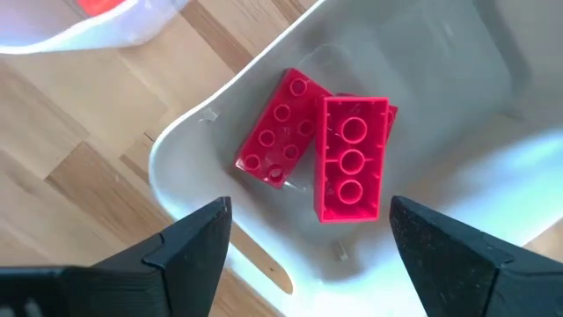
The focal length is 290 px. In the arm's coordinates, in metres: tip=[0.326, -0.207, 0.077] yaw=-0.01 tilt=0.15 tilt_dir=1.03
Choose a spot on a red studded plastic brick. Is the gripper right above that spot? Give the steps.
Red studded plastic brick: pixel (280, 136)
Where the gripper would land: (298, 166)
Gap right in the image ≈ -0.011 m
Gap up in the image ≈ 0.018 m
Image right, in the arm's axes = (cos(yaw), sin(yaw)) = (cos(-0.01), sin(-0.01)) = (1.000, -0.010)
Image up, in the arm's axes = (-sin(yaw), cos(yaw)) = (0.010, 1.000)
Move = gap right × image right + gap up × image up = -0.011 × (1.000, -0.010) + 0.018 × (0.010, 1.000) = (-0.011, 0.018) m
Goal = tip + move = (0.326, -0.207) + (-0.011, 0.018) = (0.315, -0.189) m
Length of the move = √((-0.011)² + 0.018²) = 0.021 m
Lined up (within 0.02 m)? 0.021 ≥ 0.02, so no
